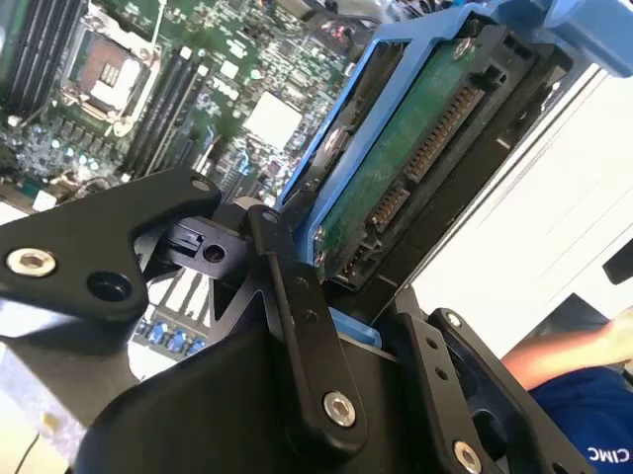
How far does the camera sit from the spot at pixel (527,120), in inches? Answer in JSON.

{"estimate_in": 3.9}

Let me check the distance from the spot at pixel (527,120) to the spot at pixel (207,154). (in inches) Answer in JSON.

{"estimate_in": 14.7}

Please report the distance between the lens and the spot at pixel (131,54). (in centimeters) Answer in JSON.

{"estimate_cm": 38.3}

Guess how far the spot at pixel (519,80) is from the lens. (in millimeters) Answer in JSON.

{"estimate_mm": 96}

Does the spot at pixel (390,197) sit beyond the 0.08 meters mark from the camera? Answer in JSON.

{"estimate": true}

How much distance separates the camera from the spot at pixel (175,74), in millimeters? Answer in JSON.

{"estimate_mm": 391}

